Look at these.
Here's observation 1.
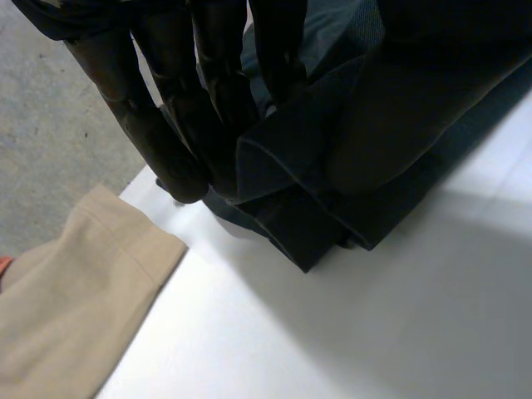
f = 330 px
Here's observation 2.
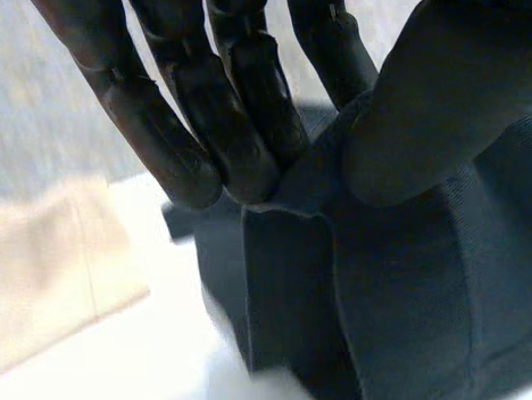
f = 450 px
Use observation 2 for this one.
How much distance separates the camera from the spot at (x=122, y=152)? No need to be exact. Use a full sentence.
The z-distance from the camera to the spot at (x=122, y=152) is 64 cm.
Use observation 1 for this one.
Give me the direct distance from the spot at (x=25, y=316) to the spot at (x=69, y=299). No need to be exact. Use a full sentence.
The 3D distance between the spot at (x=25, y=316) and the spot at (x=69, y=299) comes to 3 cm.
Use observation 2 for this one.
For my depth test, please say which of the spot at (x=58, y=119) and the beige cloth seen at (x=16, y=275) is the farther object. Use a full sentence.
Of the spot at (x=58, y=119) and the beige cloth seen at (x=16, y=275), the one sitting further away is the spot at (x=58, y=119).
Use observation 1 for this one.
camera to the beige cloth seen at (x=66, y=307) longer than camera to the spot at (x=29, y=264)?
nope
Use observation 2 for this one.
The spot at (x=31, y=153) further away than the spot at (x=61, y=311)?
yep
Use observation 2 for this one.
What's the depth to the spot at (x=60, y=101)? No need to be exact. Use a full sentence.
The picture puts the spot at (x=60, y=101) at a depth of 60 cm.
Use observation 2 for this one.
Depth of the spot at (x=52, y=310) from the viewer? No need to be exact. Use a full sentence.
Measured from the camera, the spot at (x=52, y=310) is 27 cm away.
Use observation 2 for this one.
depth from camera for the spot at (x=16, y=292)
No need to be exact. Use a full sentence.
Looking through the camera, the spot at (x=16, y=292) is about 28 cm away.
